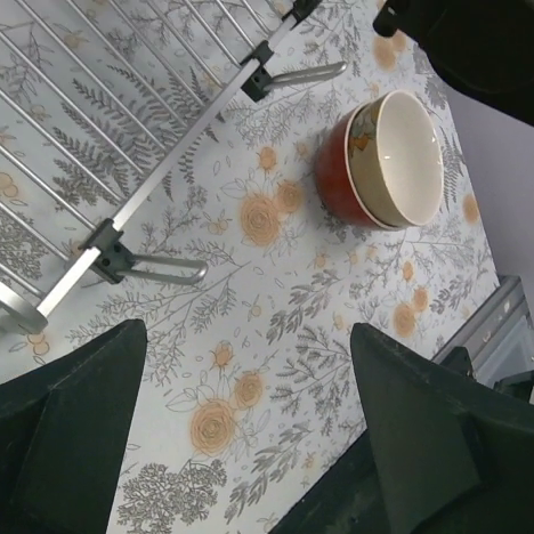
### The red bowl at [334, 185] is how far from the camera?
38.4 centimetres

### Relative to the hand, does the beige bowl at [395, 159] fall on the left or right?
right

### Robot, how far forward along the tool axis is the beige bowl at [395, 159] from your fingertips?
26.9 centimetres

